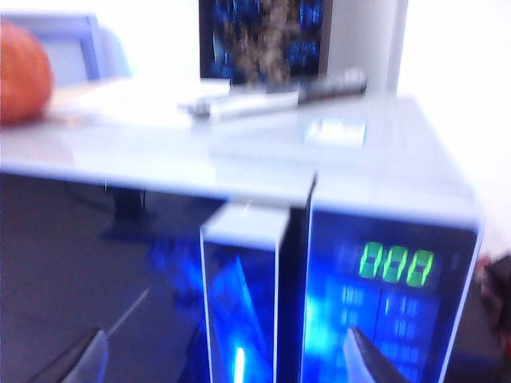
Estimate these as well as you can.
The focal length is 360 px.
how far left or right do the fingers have to go to be in line with the green display at (373, 250)
A. right: 63 mm
B. left: 63 mm
Answer: A. right: 63 mm
Give the depth of the green display at (373, 250) relative to the camera.
A. 181 mm
B. 92 mm
Answer: A. 181 mm
